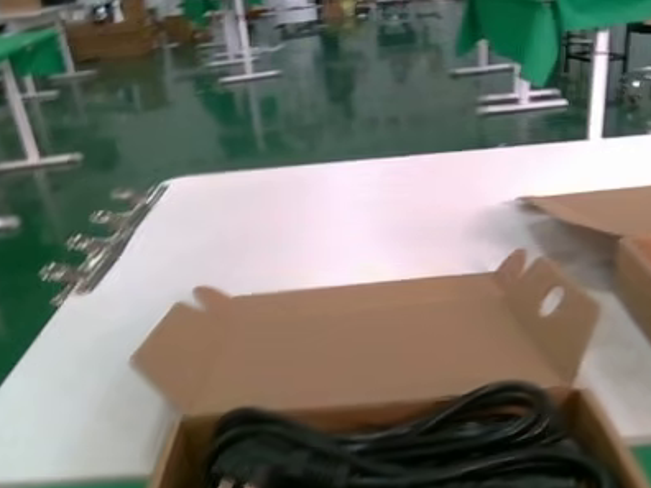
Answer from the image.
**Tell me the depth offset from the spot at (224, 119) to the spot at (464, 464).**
-345.6 cm

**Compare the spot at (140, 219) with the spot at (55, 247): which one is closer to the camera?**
the spot at (140, 219)

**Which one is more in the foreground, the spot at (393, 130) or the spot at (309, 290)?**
the spot at (309, 290)

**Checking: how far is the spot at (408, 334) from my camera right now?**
46.0 cm

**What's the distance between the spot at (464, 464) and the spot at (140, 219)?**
55.5 cm

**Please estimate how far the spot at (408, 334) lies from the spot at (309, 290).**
11.8 cm

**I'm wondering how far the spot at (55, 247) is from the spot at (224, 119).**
155.1 cm

